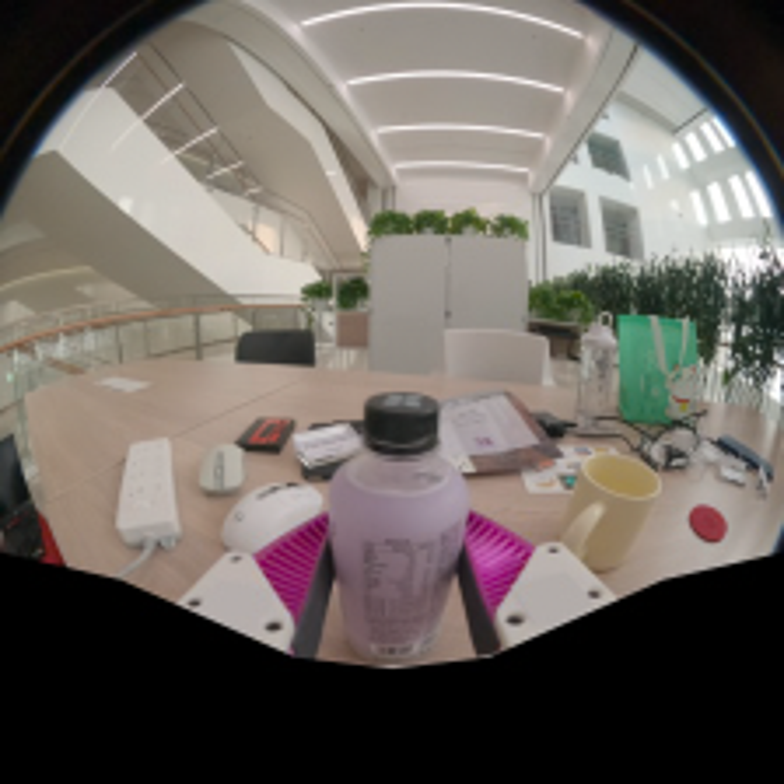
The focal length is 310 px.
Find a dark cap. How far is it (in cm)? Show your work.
Position in the image: (397, 421)
Edge pixels: (365, 423), (435, 423)
Size in the image = 435 − 365 = 70 px
Real size ≈ 2.3 cm
Depth = focal length × real size ÷ size in the image = 310 × 2.3 ÷ 70 = 10.2 cm
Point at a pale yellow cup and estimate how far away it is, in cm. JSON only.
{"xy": [614, 495], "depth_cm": 18.3}
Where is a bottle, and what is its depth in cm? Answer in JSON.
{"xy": [397, 509], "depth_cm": 9.3}
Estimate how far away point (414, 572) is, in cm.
9.6
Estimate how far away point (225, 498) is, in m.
0.30
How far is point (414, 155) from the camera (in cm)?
580.7
